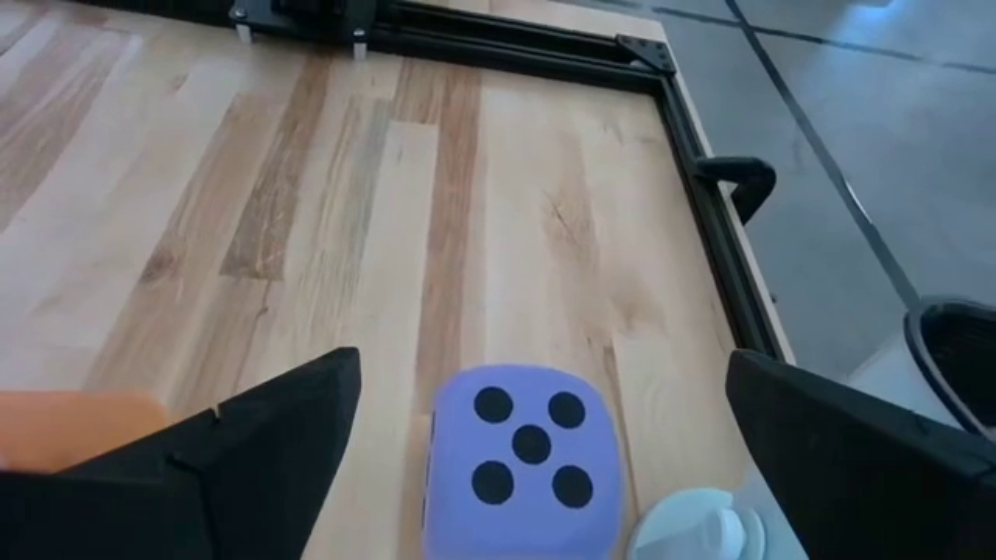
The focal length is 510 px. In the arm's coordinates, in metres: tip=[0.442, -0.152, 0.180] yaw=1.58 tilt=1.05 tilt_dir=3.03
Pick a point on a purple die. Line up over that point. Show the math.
Purple die: pixel (523, 483)
Spot straight below the gripper: (470, 508)
Gap right in the picture ≈ 0.021 m
Gap up in the picture ≈ 0.010 m
Picture right, in the arm's axes = (cos(yaw), sin(yaw)) = (cos(1.58), sin(1.58)) = (-0.009, 1.000)
Picture up, in the arm's axes = (-sin(yaw), cos(yaw)) = (-1.000, -0.009)
Move = gap right · picture right + gap up · picture up = 0.021 · (-0.009, 1.000) + 0.010 · (-1.000, -0.009) = (-0.010, 0.021) m
Target = tip + move = (0.442, -0.152) + (-0.010, 0.021) = (0.432, -0.131) m
Length of the move = √((-0.010)² + 0.021²) = 0.023 m
Lined up already (within 0.02 m)? 0.023 ≥ 0.02, so no
